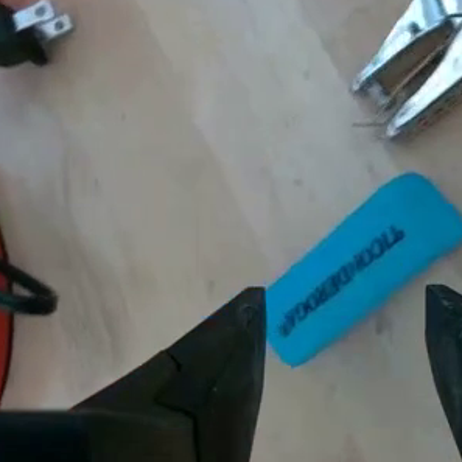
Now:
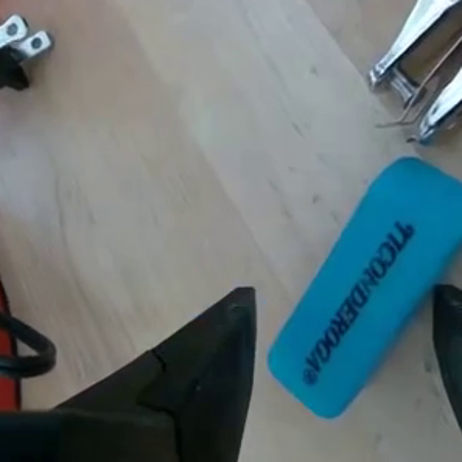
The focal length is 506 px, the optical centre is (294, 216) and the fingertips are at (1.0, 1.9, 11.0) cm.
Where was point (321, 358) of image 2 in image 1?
[298, 317]
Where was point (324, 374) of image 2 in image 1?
[298, 329]
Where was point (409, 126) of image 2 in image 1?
[380, 127]
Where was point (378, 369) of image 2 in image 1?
[348, 332]
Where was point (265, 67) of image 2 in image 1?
[264, 68]
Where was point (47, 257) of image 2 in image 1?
[49, 218]
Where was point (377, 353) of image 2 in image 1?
[349, 320]
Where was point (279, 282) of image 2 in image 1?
[262, 253]
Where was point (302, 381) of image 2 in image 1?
[277, 333]
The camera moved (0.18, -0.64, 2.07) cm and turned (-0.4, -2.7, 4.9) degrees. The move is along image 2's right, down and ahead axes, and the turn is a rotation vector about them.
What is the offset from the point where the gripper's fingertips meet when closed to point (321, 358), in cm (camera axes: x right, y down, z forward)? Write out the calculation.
Match in image 1: (298, 317)
Lens distortion: small
Corrected for the turn = (298, 317) rotated by (0.4, 2.7, -4.9) degrees = (330, 312)
Disparity in y = 312 - 358 = -46 px
Pixels from centre = 312 - 216 = 96 px
Depth = (focal length × move down - pixels from centre × move ahead) / disparity = (506 × (-0.64) - 96 × 2.07) / (-46) = (-323.84 - 198.72) / (-46) = -522.56 / (-46) = 11.4 cm
Right of the camera = (x - centre x) × depth / focal length = (321 - 294) × 11.4 / 506 = 0.6 cm
Down from the camera = (y - centre y) × depth / focal length = (358 - 216) × 11.4 / 506 = 3.2 cm
From the fingertips = (right, down, depth) - fingertips = (0.6, 3.2, 11.4) - (1.0, 1.9, 11.0) = (-0.4, 1.3, 0.4) cm
Is that point where the fingertips would close? maybe
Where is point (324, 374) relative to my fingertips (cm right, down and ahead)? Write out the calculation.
Match in image 1: (298, 329)
Lens distortion: small
Corrected for the turn = (298, 329) rotated by (0.4, 2.7, -4.9) degrees = (331, 324)
Disparity in y = 324 - 374 = -50 px
Pixels from centre = 324 - 216 = 108 px
Depth = (focal length × move down - pixels from centre × move ahead) / disparity = (506 × (-0.64) - 108 × 2.07) / (-50) = (-323.84 - 223.56) / (-50) = -547.4 / (-50) = 10.9 cm
Right of the camera = (x - centre x) × depth / focal length = (324 - 294) × 10.9 / 506 = 0.6 cm
Down from the camera = (y - centre y) × depth / focal length = (374 - 216) × 10.9 / 506 = 3.4 cm
From the fingertips = (right, down, depth) - fingertips = (0.6, 3.4, 10.9) - (1.0, 1.9, 11.0) = (-0.4, 1.5, -0.1) cm
Is that point where the fingertips would close? maybe
